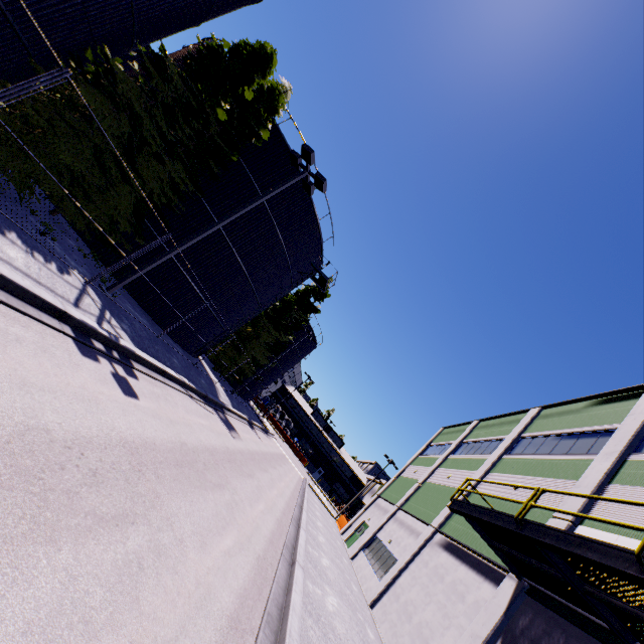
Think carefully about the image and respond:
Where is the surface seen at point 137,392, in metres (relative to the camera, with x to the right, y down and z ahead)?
(-4.64, 1.78, 8.09)

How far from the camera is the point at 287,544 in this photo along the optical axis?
10594 millimetres

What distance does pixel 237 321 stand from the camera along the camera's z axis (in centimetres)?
2312

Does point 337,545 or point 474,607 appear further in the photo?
point 337,545

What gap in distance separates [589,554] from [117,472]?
7.92m

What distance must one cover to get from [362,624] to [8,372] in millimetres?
14575

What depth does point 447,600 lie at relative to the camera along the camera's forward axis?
12.5m

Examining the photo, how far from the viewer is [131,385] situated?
8055 mm

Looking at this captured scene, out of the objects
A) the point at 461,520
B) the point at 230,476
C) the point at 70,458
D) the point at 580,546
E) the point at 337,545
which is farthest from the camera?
the point at 337,545

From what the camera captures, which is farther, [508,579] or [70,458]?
[508,579]

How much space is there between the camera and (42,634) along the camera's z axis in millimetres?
2467

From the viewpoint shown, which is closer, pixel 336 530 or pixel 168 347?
pixel 168 347

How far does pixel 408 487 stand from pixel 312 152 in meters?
26.9

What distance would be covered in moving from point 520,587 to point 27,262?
54.8 ft

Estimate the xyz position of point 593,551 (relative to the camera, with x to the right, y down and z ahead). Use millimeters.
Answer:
(4662, 3952, 5535)

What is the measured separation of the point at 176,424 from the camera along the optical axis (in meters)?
9.21

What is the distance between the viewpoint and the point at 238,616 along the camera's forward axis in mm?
5121

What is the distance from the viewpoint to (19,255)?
7.62m

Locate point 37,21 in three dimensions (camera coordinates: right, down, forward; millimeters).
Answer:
(-7173, -7579, 8125)

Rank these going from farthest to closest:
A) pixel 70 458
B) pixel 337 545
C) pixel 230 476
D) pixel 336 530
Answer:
pixel 336 530 → pixel 337 545 → pixel 230 476 → pixel 70 458

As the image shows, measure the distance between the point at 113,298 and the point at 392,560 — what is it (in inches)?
802

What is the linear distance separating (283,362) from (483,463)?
1050 inches

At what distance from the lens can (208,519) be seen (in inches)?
262
